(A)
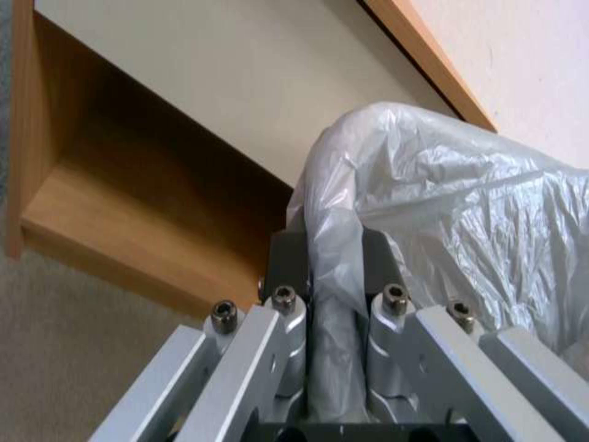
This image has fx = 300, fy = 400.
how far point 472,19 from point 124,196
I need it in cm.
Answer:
Roughly 66.3 cm
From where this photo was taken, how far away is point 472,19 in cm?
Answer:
Roughly 57.0 cm
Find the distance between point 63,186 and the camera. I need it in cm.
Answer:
Roughly 39.0 cm
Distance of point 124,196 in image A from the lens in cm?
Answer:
Roughly 43.7 cm
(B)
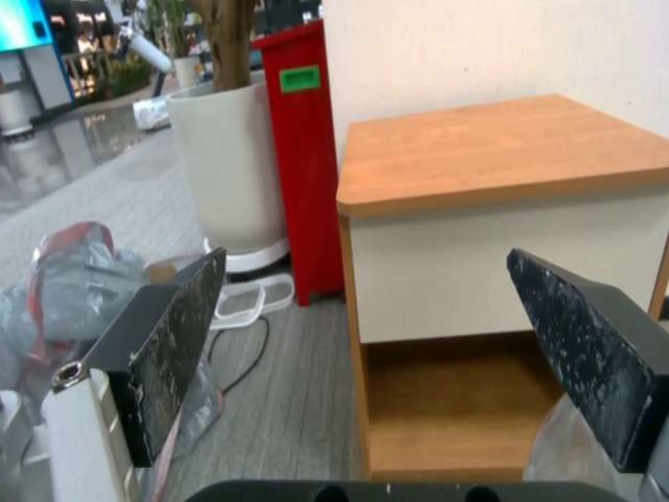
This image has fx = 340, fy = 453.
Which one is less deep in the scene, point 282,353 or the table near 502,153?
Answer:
The table near 502,153
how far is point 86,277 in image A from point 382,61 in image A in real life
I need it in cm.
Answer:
Roughly 43.0 cm
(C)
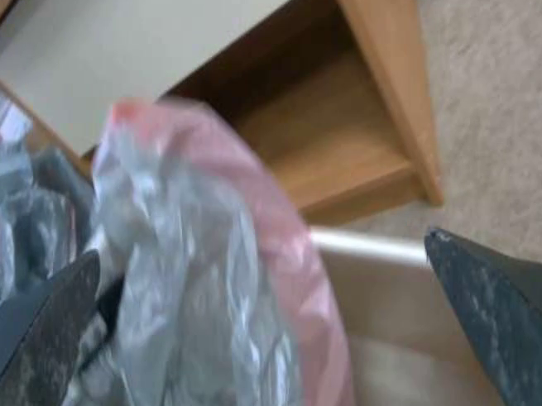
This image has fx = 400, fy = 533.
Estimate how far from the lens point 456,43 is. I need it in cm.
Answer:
Roughly 62.8 cm
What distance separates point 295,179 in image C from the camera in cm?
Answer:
Roughly 59.5 cm
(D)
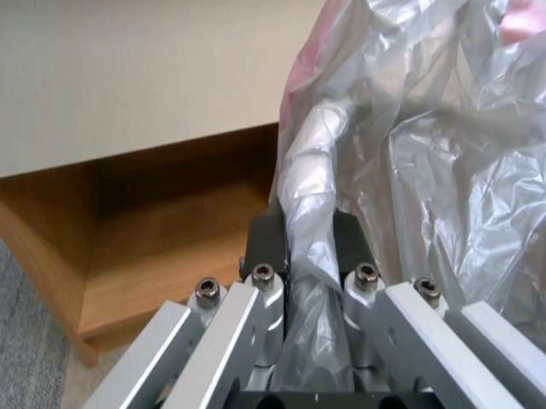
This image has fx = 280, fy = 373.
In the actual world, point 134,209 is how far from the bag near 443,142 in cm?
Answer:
Roughly 53.9 cm
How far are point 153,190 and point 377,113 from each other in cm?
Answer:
Roughly 53.2 cm
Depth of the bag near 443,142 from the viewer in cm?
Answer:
Roughly 14.9 cm
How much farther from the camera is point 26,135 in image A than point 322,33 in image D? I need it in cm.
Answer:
15.6 cm
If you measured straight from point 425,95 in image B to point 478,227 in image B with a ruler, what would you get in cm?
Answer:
Roughly 35.4 cm
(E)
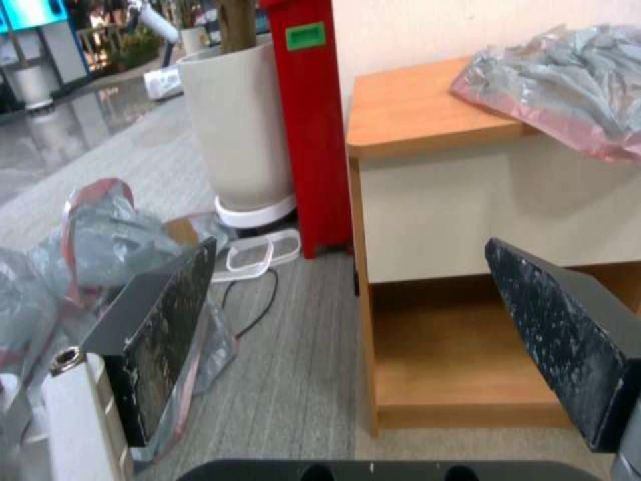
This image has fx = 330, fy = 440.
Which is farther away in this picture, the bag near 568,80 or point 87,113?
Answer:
Point 87,113
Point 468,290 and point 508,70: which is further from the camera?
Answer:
Point 468,290
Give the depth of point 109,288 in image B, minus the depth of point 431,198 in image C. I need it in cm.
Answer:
15.0 cm
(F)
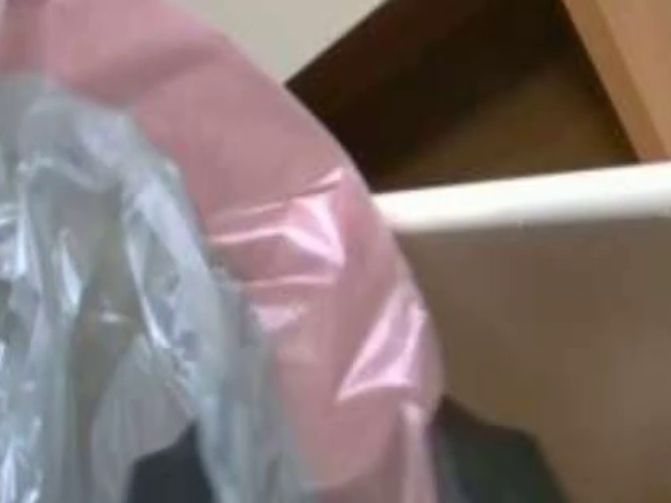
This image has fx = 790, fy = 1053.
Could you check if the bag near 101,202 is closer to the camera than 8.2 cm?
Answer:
Nope
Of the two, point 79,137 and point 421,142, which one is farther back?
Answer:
Point 421,142
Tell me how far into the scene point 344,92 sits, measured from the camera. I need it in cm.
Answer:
Roughly 79.8 cm
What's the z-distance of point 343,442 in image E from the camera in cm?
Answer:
Roughly 62.0 cm
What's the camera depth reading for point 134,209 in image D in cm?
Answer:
Roughly 54.4 cm
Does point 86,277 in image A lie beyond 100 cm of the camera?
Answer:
Nope
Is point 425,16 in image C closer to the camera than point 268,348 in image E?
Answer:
Yep
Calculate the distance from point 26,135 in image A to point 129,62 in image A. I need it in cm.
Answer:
Roughly 13.8 cm
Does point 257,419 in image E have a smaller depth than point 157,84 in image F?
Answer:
Nope
